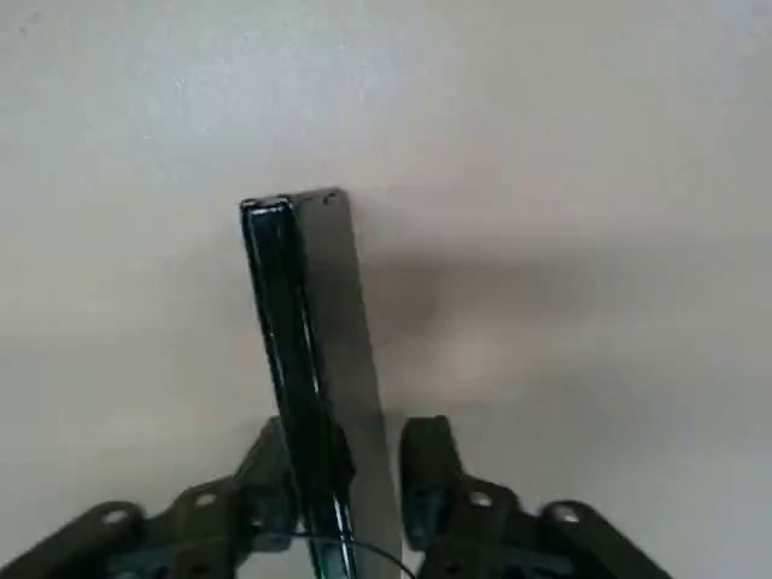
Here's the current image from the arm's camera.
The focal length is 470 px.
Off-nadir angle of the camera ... 14 degrees
